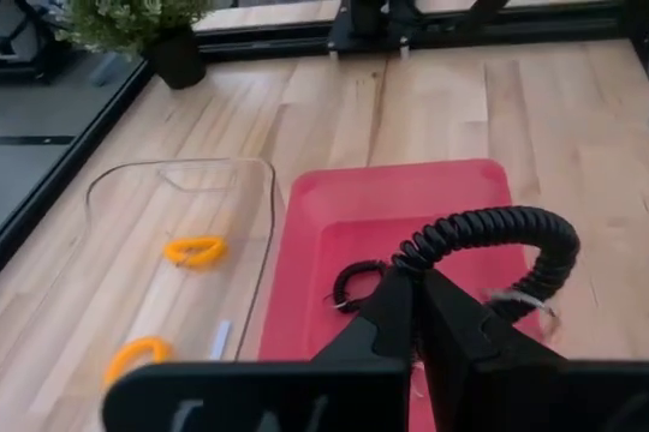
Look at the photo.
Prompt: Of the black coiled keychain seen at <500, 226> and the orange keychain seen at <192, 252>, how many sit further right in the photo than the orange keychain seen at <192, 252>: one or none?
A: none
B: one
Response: B

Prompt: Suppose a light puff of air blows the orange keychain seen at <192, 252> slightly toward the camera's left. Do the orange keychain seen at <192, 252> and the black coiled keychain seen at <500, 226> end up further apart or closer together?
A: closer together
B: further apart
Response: B

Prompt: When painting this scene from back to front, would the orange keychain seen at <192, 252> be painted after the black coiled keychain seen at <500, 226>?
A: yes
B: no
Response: B

